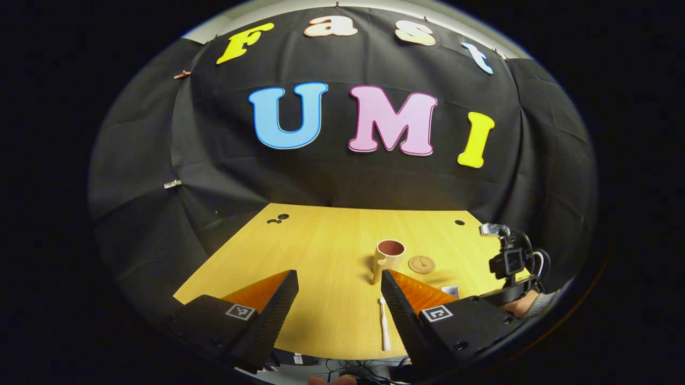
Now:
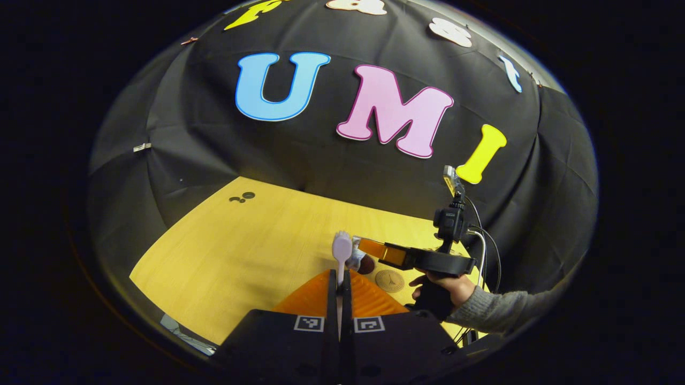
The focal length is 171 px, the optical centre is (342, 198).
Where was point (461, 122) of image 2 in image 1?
[449, 116]
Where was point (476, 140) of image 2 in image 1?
[466, 128]
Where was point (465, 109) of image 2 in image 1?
[449, 103]
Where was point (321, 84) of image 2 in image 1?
[325, 109]
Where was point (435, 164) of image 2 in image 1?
[437, 158]
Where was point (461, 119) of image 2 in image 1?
[448, 113]
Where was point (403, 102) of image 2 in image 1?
[396, 112]
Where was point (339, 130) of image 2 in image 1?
[351, 146]
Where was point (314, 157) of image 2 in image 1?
[335, 173]
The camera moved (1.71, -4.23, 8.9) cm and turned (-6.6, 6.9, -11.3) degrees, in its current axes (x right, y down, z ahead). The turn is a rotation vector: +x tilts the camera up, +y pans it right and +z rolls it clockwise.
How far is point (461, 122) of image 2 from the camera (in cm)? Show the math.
In image 1: (449, 116)
Lens distortion: too large to triangulate
Depth by eye: about 46.5 cm
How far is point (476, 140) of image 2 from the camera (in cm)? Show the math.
In image 1: (466, 128)
Lens distortion: too large to triangulate
Depth by eye: about 48.6 cm
